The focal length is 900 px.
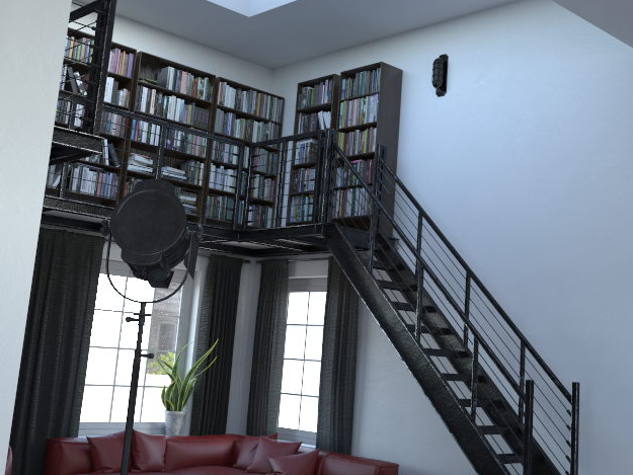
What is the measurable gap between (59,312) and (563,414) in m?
4.36

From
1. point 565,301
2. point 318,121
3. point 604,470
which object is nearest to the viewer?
point 604,470

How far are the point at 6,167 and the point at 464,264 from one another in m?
4.59

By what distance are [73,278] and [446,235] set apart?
131 inches

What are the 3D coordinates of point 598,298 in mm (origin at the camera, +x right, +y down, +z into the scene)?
(2081, 453, 6529)

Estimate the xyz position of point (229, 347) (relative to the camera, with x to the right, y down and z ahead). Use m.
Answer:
(-0.87, 1.11, 9.25)

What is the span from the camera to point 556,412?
6.67 m

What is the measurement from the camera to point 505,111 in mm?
7417

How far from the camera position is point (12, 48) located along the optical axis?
3186 millimetres

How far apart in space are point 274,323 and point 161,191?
17.7 feet

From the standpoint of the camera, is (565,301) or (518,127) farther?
(518,127)

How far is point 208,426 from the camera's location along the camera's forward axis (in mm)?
9051

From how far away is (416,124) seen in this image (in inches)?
322

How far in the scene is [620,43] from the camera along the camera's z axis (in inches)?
263

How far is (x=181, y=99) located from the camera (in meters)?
8.84

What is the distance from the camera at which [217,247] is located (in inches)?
366

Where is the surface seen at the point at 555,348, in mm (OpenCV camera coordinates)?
(1812, 847, 6745)

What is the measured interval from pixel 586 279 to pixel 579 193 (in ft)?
2.17

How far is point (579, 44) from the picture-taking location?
22.8 ft

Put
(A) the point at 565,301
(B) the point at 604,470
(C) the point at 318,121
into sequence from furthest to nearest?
1. (C) the point at 318,121
2. (A) the point at 565,301
3. (B) the point at 604,470

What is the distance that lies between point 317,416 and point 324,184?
226 cm

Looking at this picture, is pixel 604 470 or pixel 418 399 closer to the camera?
pixel 604 470

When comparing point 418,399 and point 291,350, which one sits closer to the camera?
point 418,399
